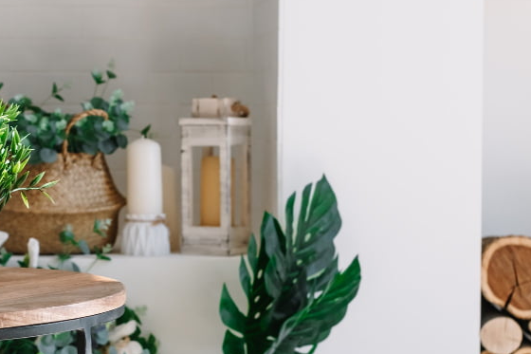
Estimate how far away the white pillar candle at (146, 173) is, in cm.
323.0
